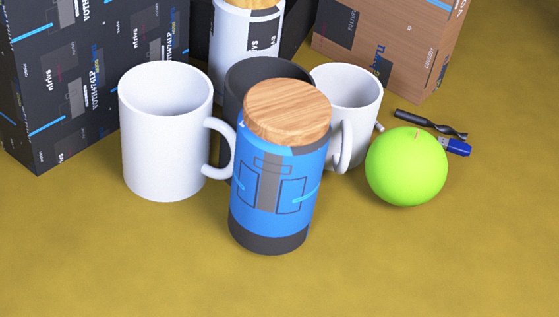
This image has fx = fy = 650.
Prompt: Estimate the true distance between the jar at <277, 164> and the mug at <169, 142>. Answer in millimeters. Number only.
Response: 113

Prompt: distance camera the mug at <169, 142>
Answer in millimeters. Number only.
Response: 552

Prompt: How much farther from the viewer is the spot at pixel <411, 21> than the spot at pixel <76, 23>, in millimeters? Number only.
Response: 158

Prompt: Would you say the spot at pixel <59, 144> or the jar at <277, 164> is farther from the camera?
Response: spot at pixel <59, 144>

Prompt: Distance from the spot at pixel <161, 270> to the spot at pixel <59, 144>, in millimeters? Number only.
Response: 161

Prompt: depth from camera for the spot at pixel <250, 201>
Answer in millimeters. Number only.
Response: 525

Prompt: Find the distance between the spot at pixel <143, 22> and the camera. Answer in millimeters. Number only.
Response: 611

Prompt: does the spot at pixel <223, 143> exceed 1000 mm in distance from the camera
Response: No.

